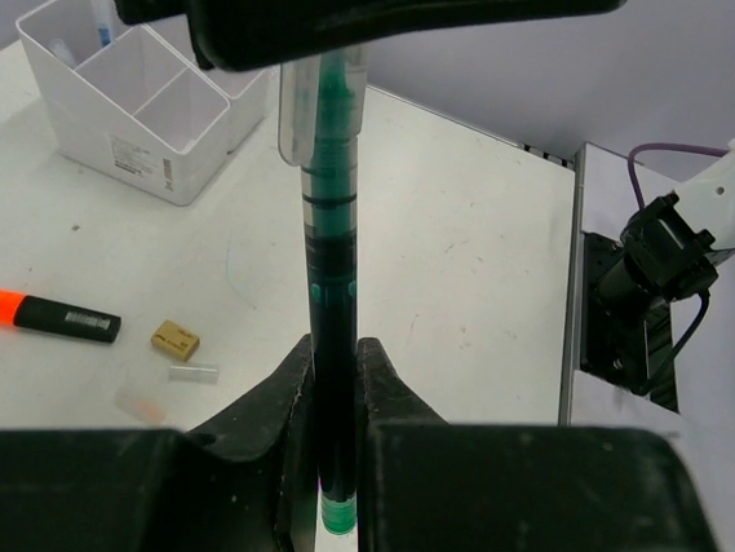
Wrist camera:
<question>How far are the tan block located at (x=175, y=341) and the orange-capped marker located at (x=47, y=314) from each other? Measure in metres. Return JSON.</question>
<answer>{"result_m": 0.100}</answer>
<question>What depth does the camera see the orange-capped marker located at (x=47, y=314) at? Measure in metres. Return JSON.</question>
<answer>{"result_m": 0.392}</answer>
<question>The dark green pen located at (x=333, y=261) — depth? Measure in metres. Return JSON.</question>
<answer>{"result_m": 0.097}</answer>
